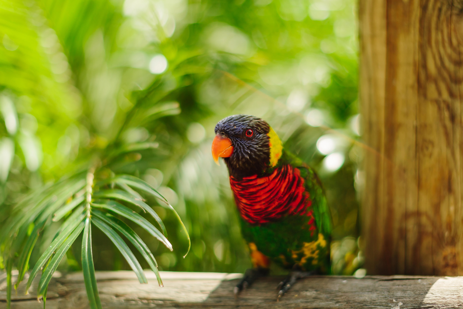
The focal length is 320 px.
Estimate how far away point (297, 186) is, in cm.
30.3
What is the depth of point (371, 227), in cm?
36.7
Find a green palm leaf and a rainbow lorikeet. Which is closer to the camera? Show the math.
Green palm leaf: at (132, 217), depth ≈ 25.1 cm
Rainbow lorikeet: at (274, 201), depth ≈ 29.2 cm
Depths: 25.1 < 29.2
Answer: green palm leaf
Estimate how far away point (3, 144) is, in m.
0.37
